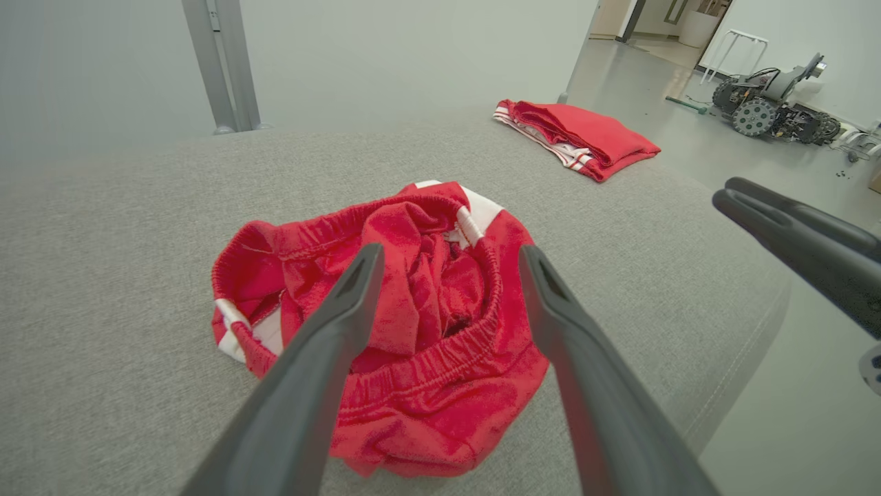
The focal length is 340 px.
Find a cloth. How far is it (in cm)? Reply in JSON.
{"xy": [595, 145], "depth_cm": 42.5}
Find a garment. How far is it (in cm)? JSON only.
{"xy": [448, 370], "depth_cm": 15.3}
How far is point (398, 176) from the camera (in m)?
0.340
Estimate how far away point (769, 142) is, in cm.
205.8
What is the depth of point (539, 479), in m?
0.179
